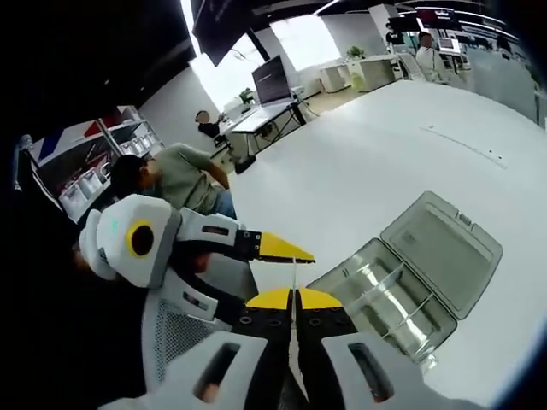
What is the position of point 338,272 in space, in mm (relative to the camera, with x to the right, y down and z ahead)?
(67, 85, 219)

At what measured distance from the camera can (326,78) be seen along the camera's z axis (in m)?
3.652

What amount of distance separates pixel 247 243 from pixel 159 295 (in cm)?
9.9

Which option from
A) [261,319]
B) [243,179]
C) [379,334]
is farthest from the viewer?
[243,179]

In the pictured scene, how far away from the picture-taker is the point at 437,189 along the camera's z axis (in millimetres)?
249

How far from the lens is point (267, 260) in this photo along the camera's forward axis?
0.150m

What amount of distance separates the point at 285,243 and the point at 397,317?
176mm

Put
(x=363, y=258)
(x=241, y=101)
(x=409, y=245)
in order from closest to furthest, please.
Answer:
(x=409, y=245), (x=363, y=258), (x=241, y=101)

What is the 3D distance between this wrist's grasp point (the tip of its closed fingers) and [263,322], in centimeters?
6.5

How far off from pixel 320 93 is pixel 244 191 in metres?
4.956

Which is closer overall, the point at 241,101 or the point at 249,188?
the point at 249,188

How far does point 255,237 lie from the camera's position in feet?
0.484

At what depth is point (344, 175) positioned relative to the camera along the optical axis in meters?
0.397

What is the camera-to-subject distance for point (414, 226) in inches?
8.00

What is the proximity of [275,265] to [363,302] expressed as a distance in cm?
17.1

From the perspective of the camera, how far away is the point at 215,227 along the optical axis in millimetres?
152

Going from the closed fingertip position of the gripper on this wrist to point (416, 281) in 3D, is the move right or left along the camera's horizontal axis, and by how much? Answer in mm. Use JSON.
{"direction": "right", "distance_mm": 138}

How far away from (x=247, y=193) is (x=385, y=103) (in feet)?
2.186

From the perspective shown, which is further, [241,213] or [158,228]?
[241,213]

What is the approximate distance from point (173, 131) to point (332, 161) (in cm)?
451.2

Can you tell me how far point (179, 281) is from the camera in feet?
0.416

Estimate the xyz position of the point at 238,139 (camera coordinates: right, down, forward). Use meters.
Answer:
(-0.683, -0.945, 2.305)

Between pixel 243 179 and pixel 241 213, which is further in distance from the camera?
pixel 243 179

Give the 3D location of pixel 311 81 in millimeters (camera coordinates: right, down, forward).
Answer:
(639, -3363, 3916)

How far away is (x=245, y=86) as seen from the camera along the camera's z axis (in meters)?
3.461

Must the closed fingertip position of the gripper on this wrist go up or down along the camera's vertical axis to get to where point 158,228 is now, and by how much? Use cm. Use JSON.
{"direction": "up", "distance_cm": 3.9}

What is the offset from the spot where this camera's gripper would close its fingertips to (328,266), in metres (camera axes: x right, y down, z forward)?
(0.053, 0.037, 0.138)
